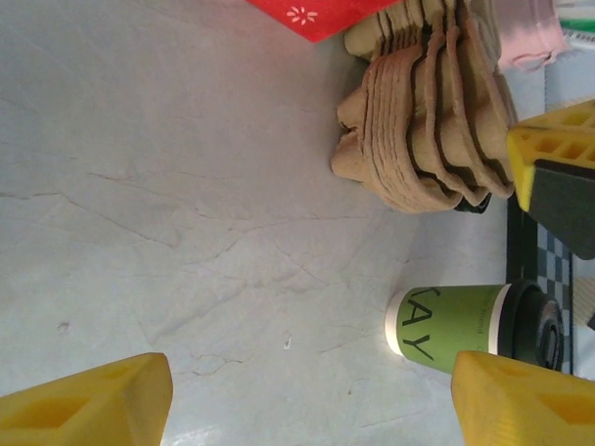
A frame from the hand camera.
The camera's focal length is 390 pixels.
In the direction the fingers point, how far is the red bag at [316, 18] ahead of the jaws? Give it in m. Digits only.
0.232

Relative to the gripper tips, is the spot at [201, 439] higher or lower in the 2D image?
lower

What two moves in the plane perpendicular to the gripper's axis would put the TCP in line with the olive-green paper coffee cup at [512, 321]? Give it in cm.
right 13.8, down 9.8

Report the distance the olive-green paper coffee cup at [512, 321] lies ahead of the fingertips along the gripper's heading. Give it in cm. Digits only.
13.6

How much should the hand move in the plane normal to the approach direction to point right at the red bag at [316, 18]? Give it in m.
right 0.006, up 0.086

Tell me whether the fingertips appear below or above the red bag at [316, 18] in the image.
below

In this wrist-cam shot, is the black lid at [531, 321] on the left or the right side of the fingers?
right

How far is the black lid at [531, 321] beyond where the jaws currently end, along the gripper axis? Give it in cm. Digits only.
13.6

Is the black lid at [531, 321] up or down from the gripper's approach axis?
down

